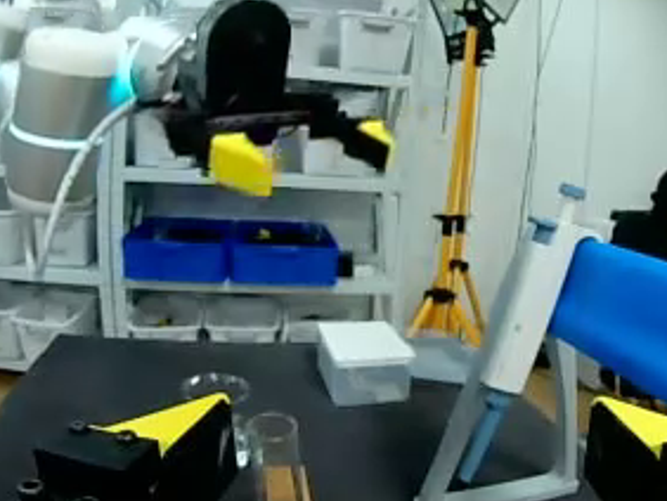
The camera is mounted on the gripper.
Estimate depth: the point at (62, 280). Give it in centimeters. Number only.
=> 187.2
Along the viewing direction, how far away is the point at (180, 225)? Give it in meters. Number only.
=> 2.266
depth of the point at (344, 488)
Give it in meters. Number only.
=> 0.447
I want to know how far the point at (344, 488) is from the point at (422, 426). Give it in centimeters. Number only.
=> 15.0
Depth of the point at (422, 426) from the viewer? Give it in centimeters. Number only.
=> 56.1
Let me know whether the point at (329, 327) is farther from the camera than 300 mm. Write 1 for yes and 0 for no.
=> 1
